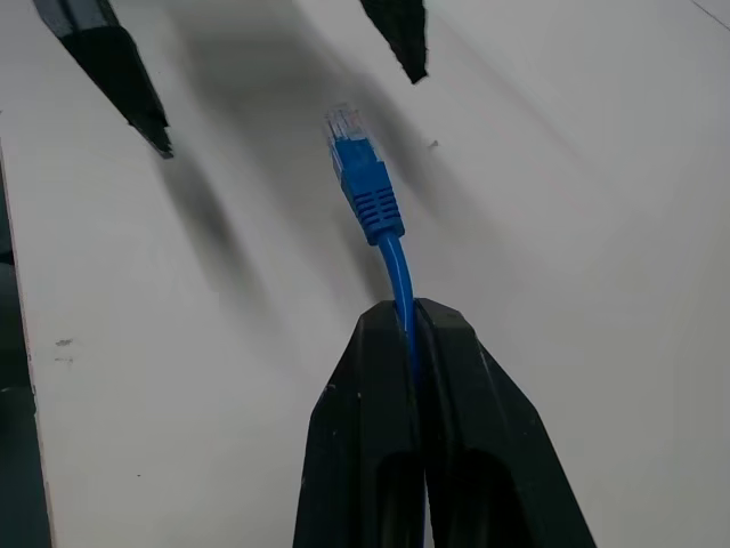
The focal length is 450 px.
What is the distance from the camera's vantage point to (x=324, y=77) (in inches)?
8.15

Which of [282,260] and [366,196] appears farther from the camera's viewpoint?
[282,260]

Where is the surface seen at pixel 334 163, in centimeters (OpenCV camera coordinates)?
(-0.7, -2.9, 12.2)

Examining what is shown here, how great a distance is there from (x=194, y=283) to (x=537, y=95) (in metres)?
0.182

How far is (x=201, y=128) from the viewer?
0.183m

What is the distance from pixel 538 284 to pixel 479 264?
2.3 cm

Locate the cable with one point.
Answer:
[395,268]

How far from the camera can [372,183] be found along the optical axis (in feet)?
0.374

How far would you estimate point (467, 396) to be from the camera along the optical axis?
0.065 metres

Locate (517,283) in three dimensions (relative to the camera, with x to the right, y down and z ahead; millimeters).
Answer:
(58, 4, 166)

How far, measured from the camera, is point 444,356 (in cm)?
7.2

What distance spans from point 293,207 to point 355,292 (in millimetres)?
42

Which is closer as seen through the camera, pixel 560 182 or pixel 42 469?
pixel 42 469

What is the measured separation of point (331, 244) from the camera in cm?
16.5

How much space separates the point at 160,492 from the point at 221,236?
83 millimetres

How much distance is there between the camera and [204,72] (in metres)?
0.198

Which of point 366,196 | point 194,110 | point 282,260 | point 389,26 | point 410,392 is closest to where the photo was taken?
point 410,392

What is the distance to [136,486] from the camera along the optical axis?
121 millimetres
